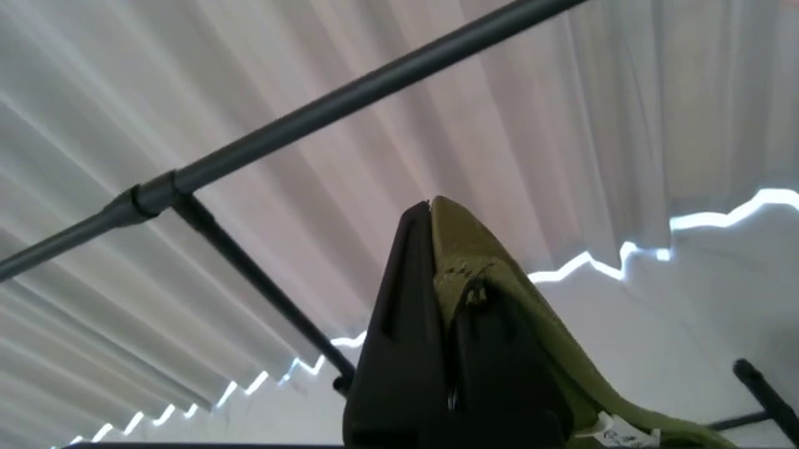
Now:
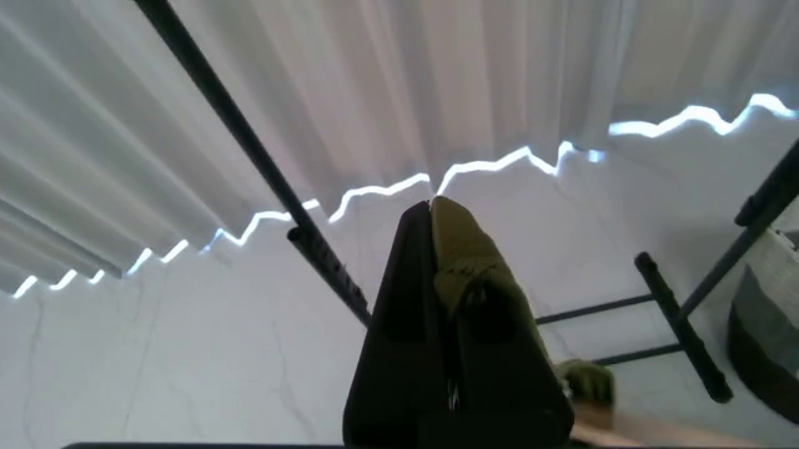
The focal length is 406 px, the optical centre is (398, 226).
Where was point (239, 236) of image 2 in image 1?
[313, 365]
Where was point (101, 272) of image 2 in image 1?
[195, 406]
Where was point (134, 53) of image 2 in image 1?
[221, 219]
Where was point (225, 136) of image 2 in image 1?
[295, 276]
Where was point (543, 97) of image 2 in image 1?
[589, 205]
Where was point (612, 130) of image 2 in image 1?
[675, 224]
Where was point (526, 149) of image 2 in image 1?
[585, 254]
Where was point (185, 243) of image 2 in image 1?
[265, 375]
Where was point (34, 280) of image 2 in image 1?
[141, 416]
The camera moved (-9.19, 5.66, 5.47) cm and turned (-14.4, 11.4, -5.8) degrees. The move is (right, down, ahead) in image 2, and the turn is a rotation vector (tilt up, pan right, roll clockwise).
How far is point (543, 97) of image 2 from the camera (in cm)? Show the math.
Same point in image 1: (589, 205)
Lens distortion: small
Corrected for the turn = (589, 205) rotated by (14.4, -11.4, 5.8) degrees = (509, 120)
Disparity in x = 509 - 543 = -34 px
Pixels from centre = 509 - 398 = 111 px
Depth = (focal length × move right - pixels from centre × move ahead) / disparity = (406 × (-9.19) - 111 × 5.47) / (-34) = (-3731.14 - 607.17) / (-34) = -4338.31 / (-34) = 127.6 cm
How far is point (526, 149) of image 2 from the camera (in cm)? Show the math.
Same point in image 1: (585, 254)
Lens distortion: small
Corrected for the turn = (585, 254) rotated by (14.4, -11.4, 5.8) degrees = (497, 166)
Disparity in x = 497 - 526 = -29 px
Pixels from centre = 497 - 398 = 99 px
Depth = (focal length × move right - pixels from centre × move ahead) / disparity = (406 × (-9.19) - 99 × 5.47) / (-29) = (-3731.14 - 541.53) / (-29) = -4272.67 / (-29) = 147.3 cm
